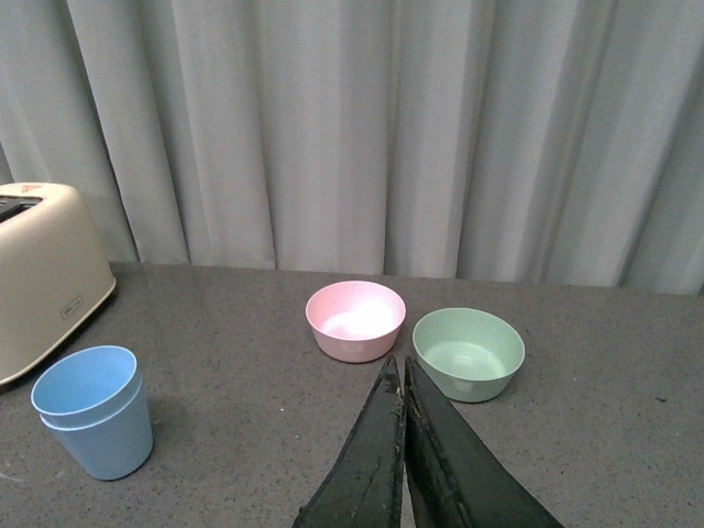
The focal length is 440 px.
The spot at column 92, row 417 vs the spot at column 20, row 241, which is nearer the lens?
=> The spot at column 92, row 417
The spot at column 160, row 389 vs the spot at column 113, row 240, which is nearer the lens?
=> The spot at column 160, row 389
The spot at column 63, row 169 vs the spot at column 303, row 344, which is nearer the lens?
=> The spot at column 303, row 344
Camera distance of the spot at column 403, row 202 (millimeters)? Spell it out.
=> Six hundred fifty-three millimetres
How far is the spot at column 303, row 344 away from the spot at column 20, row 241 (millimeters)? Spell it out.
=> Three hundred thirty-one millimetres
